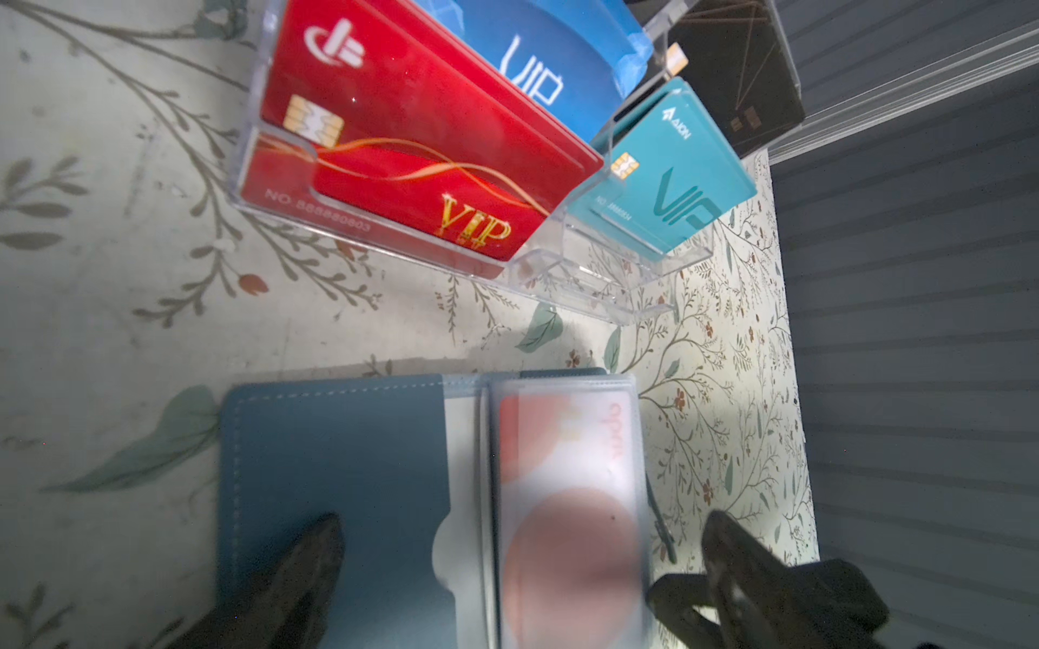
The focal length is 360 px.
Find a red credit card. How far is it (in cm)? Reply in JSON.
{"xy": [441, 152], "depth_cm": 10.0}
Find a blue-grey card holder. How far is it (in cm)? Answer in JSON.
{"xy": [341, 447], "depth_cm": 10.2}
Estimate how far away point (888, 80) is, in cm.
53.3
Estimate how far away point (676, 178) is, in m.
0.152
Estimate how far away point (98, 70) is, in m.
0.081
